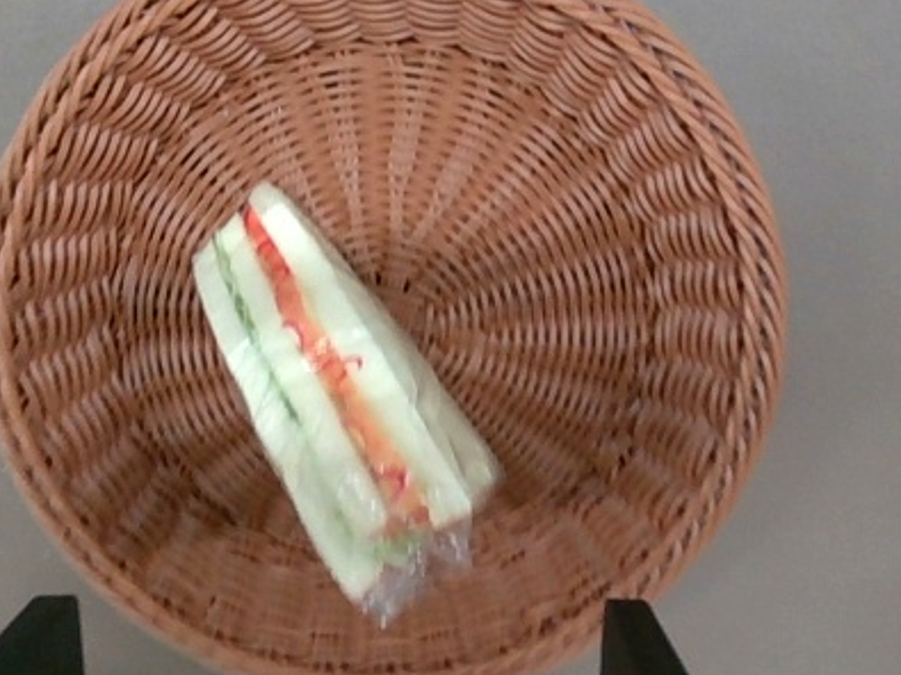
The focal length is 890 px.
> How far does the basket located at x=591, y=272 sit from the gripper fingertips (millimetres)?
222 millimeters
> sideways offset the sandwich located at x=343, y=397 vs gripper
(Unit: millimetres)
left by 10 millimeters
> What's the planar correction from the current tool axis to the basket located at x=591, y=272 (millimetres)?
right by 84 millimeters, up by 42 millimeters
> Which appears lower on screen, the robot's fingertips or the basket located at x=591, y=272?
the robot's fingertips
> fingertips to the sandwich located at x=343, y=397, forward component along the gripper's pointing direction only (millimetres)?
121 millimeters
